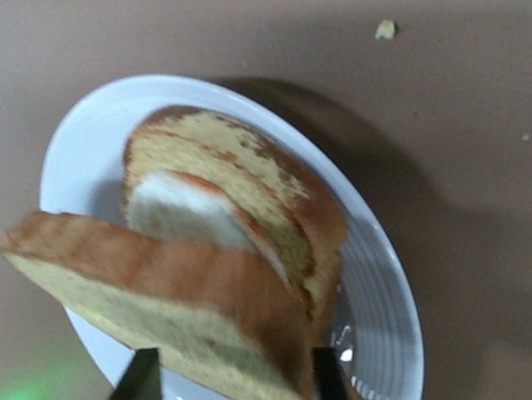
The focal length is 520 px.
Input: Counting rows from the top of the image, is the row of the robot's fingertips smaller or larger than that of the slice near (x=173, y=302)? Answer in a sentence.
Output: The row number is larger for the robot's fingertips.
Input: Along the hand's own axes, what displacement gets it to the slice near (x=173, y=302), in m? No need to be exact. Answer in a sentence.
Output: Shift 0.02 m to the left, 0.03 m up and 0.02 m back.
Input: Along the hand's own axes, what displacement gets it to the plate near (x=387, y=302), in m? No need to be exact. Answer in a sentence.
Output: Shift 0.06 m to the right, 0.01 m up and 0.03 m forward.
